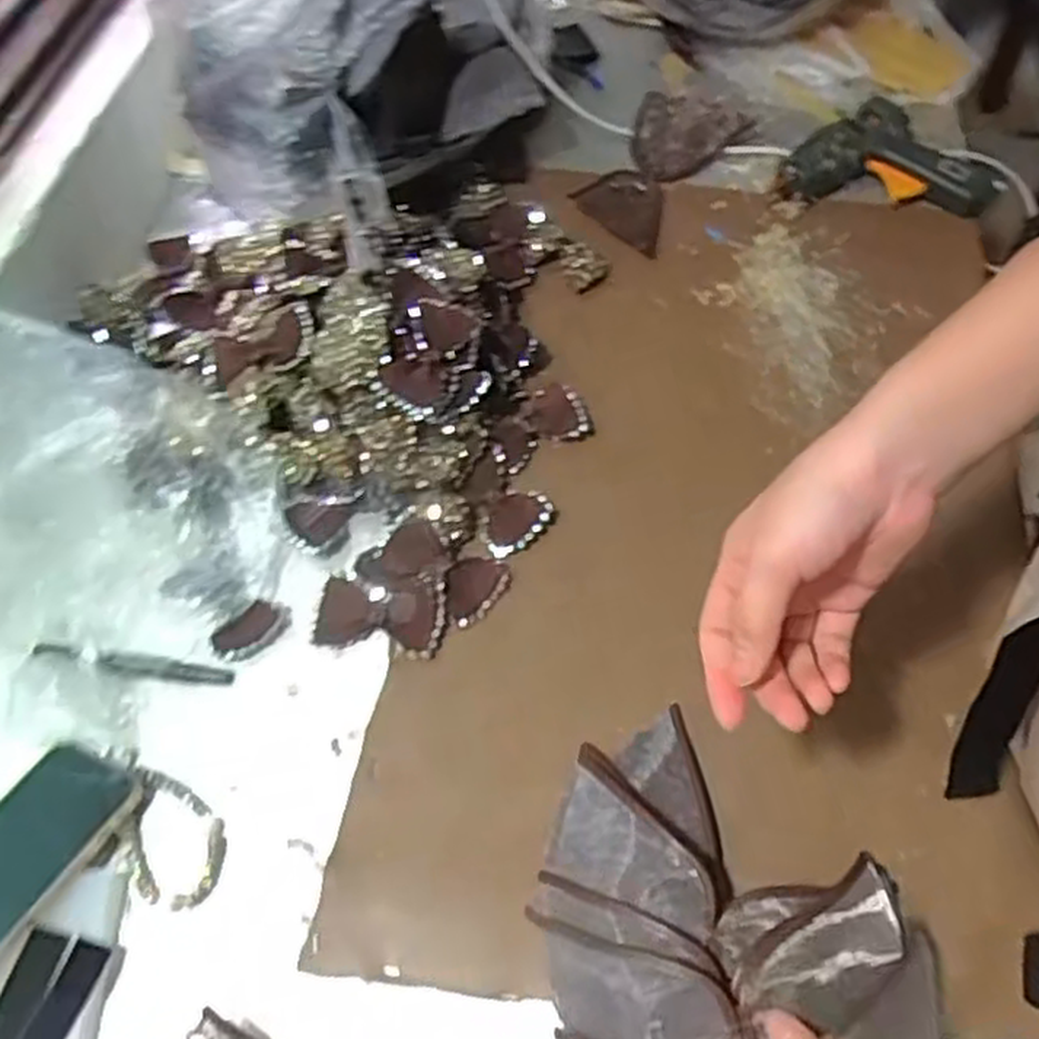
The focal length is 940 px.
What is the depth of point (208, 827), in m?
0.588
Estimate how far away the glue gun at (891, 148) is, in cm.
90.5
